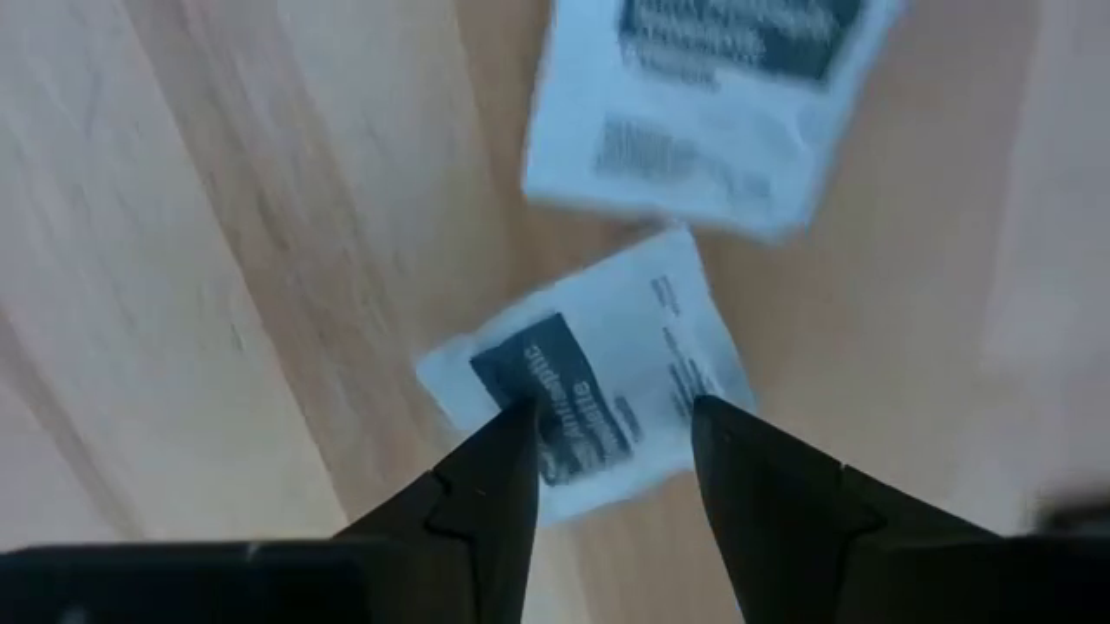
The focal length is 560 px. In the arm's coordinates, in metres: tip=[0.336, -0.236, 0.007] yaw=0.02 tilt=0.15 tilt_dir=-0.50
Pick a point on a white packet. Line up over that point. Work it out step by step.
White packet: at (611, 345)
Going straight down, the gripper lands at: (611, 415)
Error right in the image ≈ -0.001 m
Error up in the image ≈ 0.015 m
Image right, in the arm's axes = (cos(yaw), sin(yaw)) = (cos(0.02), sin(0.02)) = (1.000, 0.020)
Image up, in the arm's axes = (-sin(yaw), cos(yaw)) = (-0.020, 1.000)
Move = error right × image right + error up × image up = -0.001 × (1.000, 0.020) + 0.015 × (-0.020, 1.000) = (-0.001, 0.015) m
Goal = tip + move = (0.336, -0.236) + (-0.001, 0.015) = (0.335, -0.221) m
Length of the move = √((-0.001)² + 0.015²) = 0.015 m
Already lined up (within 0.02 m)? 0.015 < 0.02, so yes
